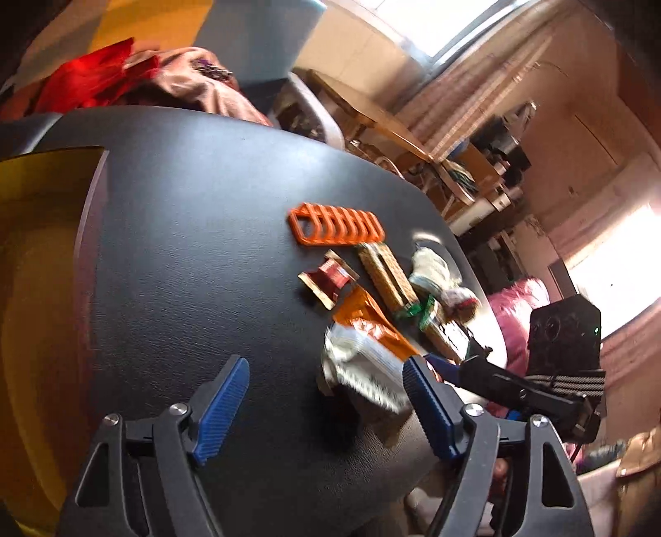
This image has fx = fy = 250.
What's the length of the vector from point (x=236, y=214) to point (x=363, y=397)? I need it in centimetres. about 20.8cm
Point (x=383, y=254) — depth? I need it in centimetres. about 31.8cm
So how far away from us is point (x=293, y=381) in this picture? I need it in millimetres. about 192mm
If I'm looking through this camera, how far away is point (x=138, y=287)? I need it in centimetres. about 15.4cm
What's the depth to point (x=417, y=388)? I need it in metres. about 0.097m
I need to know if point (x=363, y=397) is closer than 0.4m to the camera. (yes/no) yes
